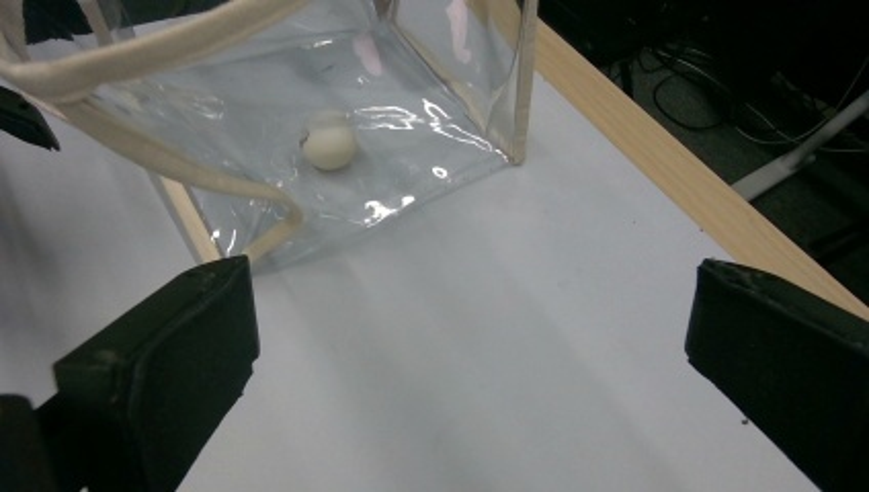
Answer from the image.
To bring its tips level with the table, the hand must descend 17cm.
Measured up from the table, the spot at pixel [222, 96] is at 0cm.
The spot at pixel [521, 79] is 7cm above the table.
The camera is 26cm above the table.
